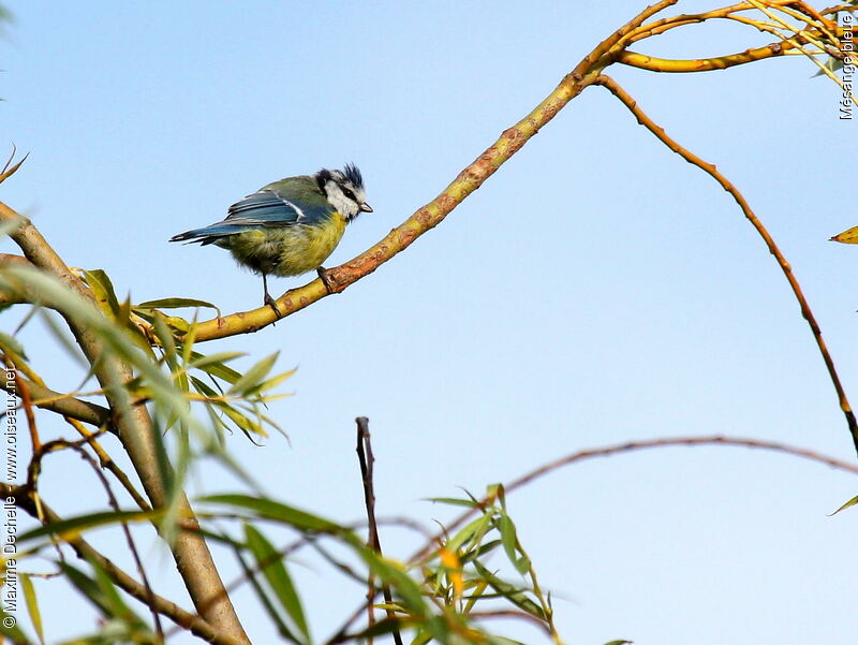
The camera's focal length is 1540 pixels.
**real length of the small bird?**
10.6 cm.

